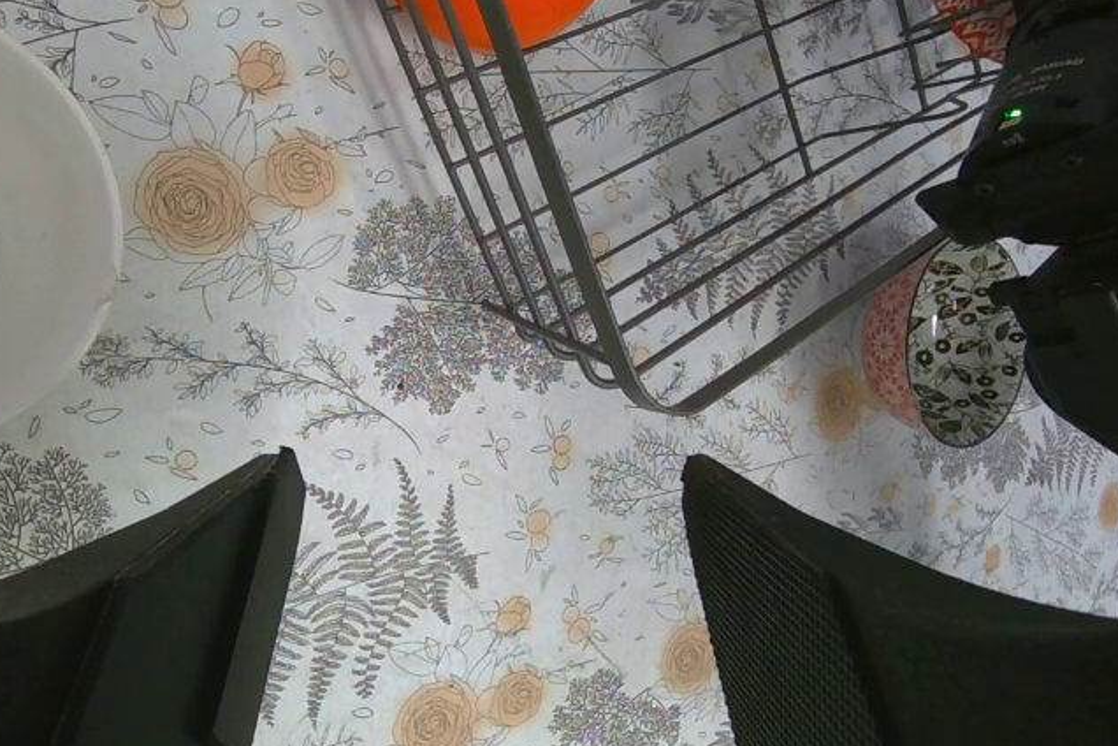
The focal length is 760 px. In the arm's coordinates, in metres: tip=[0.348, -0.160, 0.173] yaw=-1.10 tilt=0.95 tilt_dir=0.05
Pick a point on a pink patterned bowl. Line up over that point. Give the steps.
Pink patterned bowl: at (941, 340)
Going straight down, the gripper lands at: (282, 402)
Offset right in the picture: about 0.386 m
Offset up in the picture: about 0.025 m
Picture right, in the arm's axes = (cos(yaw), sin(yaw)) = (cos(-1.10), sin(-1.10)) = (0.454, -0.891)
Picture up, in the arm's axes = (-sin(yaw), cos(yaw)) = (0.891, 0.454)
Move = offset right * picture right + offset up * picture up = 0.386 * (0.454, -0.891) + 0.025 * (0.891, 0.454) = (0.198, -0.333) m
Target = tip + move = (0.348, -0.160) + (0.198, -0.333) = (0.546, -0.493) m
Length of the move = sqrt(0.198^2 + (-0.333)^2) = 0.387 m
Lined up to begin with (within 0.02 m)? 0.387 >= 0.02, so no
